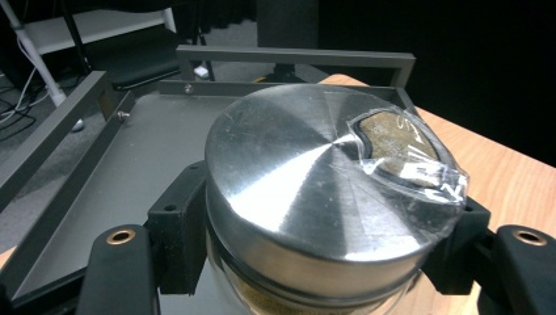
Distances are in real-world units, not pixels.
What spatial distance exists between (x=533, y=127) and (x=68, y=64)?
8.135 ft

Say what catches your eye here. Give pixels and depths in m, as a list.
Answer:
- metal lid [321,190]: 0.061 m

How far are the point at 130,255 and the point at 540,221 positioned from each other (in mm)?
454

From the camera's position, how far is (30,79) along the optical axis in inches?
67.59

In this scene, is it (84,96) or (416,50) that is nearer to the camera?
(84,96)

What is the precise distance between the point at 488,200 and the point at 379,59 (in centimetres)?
24.0

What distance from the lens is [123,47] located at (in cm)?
131.7

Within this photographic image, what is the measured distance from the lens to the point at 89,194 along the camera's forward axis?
0.788ft

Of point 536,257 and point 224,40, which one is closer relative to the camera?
point 536,257

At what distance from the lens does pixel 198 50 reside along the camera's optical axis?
30.0 cm

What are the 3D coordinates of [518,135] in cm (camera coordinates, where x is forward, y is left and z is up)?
(85.7, -73.0, 6.7)

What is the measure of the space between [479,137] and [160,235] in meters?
0.53

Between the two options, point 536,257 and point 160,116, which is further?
point 160,116

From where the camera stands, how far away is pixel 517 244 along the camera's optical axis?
62 millimetres

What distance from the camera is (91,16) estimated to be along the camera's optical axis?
159.1cm

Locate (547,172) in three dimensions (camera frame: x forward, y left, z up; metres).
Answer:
(0.406, -0.387, -0.021)

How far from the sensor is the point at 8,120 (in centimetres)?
156.7

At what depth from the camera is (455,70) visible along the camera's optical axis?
3.047ft
